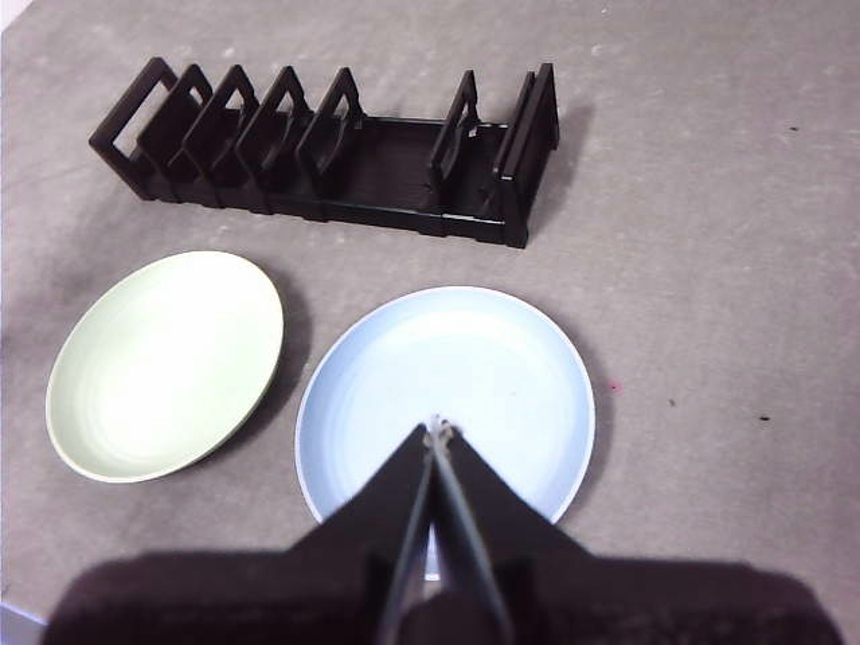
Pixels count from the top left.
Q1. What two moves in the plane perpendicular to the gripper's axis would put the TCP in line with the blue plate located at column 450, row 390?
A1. 0.8 cm to the right, 13.0 cm down

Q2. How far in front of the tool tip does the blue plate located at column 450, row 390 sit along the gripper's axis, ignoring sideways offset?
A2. roughly 26.9 cm

